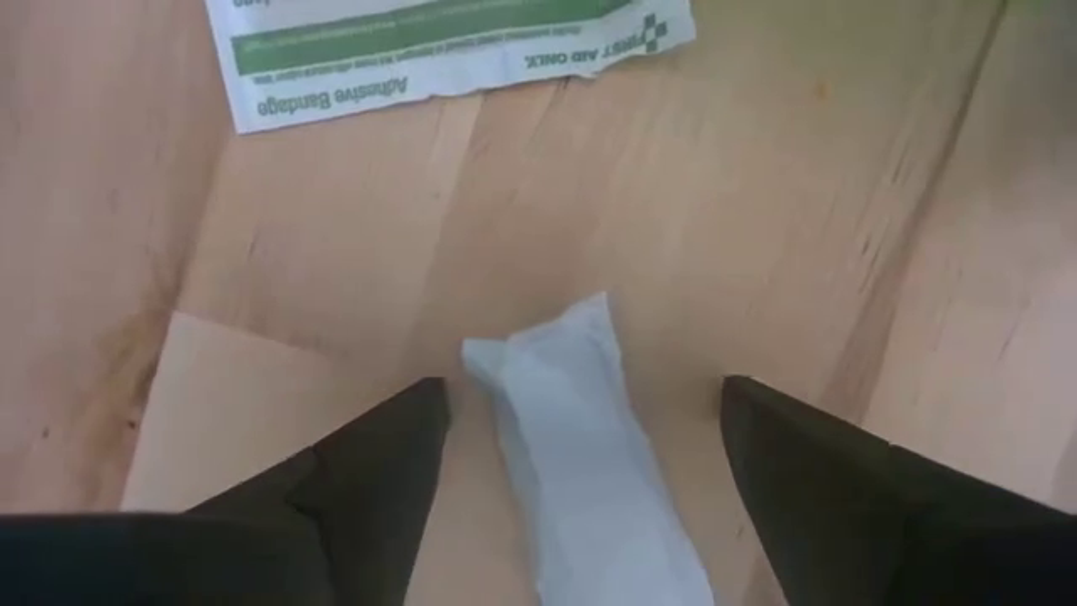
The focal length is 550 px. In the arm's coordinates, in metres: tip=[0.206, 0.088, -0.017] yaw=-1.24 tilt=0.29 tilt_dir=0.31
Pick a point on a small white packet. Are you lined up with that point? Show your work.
Small white packet: pixel (581, 445)
Spot straight below the gripper: (589, 399)
Error right in the image ≈ -0.002 m
Error up in the image ≈ -0.009 m
Image right, in the arm's axes = (cos(yaw), sin(yaw)) = (cos(-1.24), sin(-1.24)) = (0.325, -0.946)
Image up, in the arm's axes = (-sin(yaw), cos(yaw)) = (0.946, 0.325)
Move = error right × image right + error up × image up = -0.002 × (0.325, -0.946) + (-0.009) × (0.946, 0.325) = (-0.009, -0.001) m
New position = tip + move = (0.206, 0.088) + (-0.009, -0.001) = (0.197, 0.087) m
Distance to move = √((-0.009)² + (-0.001)²) = 0.009 m
Lined up (within 0.02 m)? 0.009 < 0.02, so yes
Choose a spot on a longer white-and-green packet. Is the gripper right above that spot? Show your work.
Longer white-and-green packet: pixel (440, 53)
Spot straight below the gripper: (589, 399)
Error right in the image ≈ -0.030 m
Error up in the image ≈ 0.067 m
Image right, in the arm's axes = (cos(yaw), sin(yaw)) = (cos(-1.24), sin(-1.24)) = (0.325, -0.946)
Image up, in the arm's axes = (-sin(yaw), cos(yaw)) = (0.946, 0.325)
Move = error right × image right + error up × image up = -0.030 × (0.325, -0.946) + 0.067 × (0.946, 0.325) = (0.054, 0.050) m
New position = tip + move = (0.206, 0.088) + (0.054, 0.050) = (0.260, 0.138) m
Distance to move = √(0.054² + 0.050²) = 0.074 m
Lined up (within 0.02 m)? 0.074 ≥ 0.02, so no
